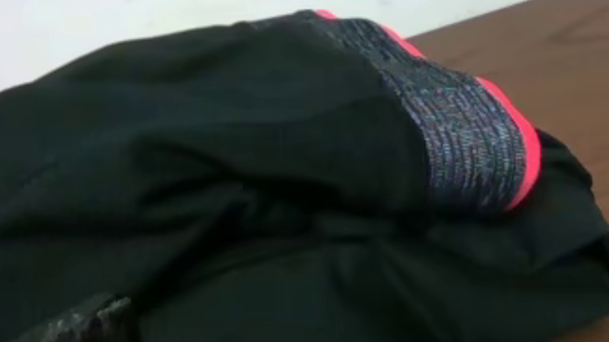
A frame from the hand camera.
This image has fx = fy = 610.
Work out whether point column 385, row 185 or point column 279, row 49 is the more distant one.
Point column 279, row 49 sits farther back.
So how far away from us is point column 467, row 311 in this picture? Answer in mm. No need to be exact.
Approximately 192 millimeters.
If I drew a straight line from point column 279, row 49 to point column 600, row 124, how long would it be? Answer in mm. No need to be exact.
approx 258 millimeters
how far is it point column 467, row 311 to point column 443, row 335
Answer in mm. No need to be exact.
Straight line: 11 millimeters.
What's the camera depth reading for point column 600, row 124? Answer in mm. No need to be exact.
It's 382 millimeters away.
